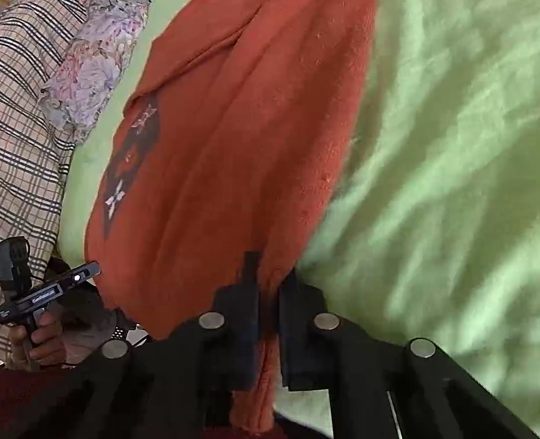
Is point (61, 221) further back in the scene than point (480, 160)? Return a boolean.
True
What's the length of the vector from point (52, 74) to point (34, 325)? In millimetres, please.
Approximately 777 millimetres.
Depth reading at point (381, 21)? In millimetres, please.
Approximately 137 millimetres.
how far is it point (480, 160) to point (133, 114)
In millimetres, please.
Approximately 477 millimetres.
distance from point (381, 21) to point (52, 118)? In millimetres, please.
Approximately 952 millimetres.
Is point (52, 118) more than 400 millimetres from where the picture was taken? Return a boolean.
True
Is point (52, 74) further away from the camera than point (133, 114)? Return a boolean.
True
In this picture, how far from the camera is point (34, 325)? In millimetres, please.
Approximately 322 millimetres.
